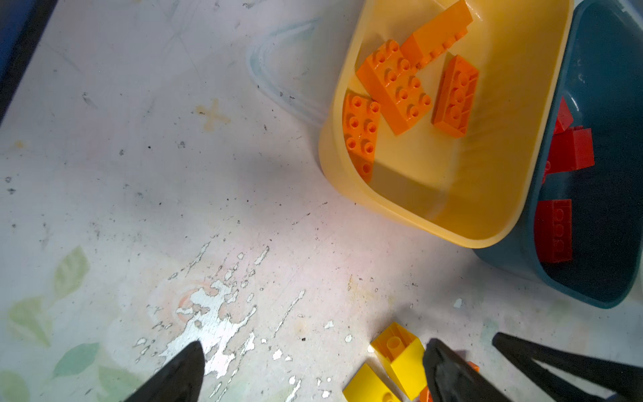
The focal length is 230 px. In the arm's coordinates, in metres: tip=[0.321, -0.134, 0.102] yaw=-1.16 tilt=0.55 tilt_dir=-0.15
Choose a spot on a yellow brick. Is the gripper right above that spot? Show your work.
Yellow brick: pixel (400, 355)
Spot straight below the gripper: (275, 283)
Gap right in the picture ≈ 0.099 m
Gap up in the picture ≈ -0.056 m
Picture right, in the arm's axes = (cos(yaw), sin(yaw)) = (cos(-1.16), sin(-1.16)) = (0.399, -0.917)
Picture up, in the arm's axes = (-sin(yaw), cos(yaw)) = (0.917, 0.399)
Move = gap right × picture right + gap up × picture up = 0.099 × (0.399, -0.917) + (-0.056) × (0.917, 0.399) = (-0.012, -0.113) m
Goal = tip + move = (0.321, -0.134) + (-0.012, -0.113) = (0.309, -0.247) m
Distance to move = √((-0.012)² + (-0.113)²) = 0.114 m
Lined up (within 0.02 m)? 0.114 ≥ 0.02, so no
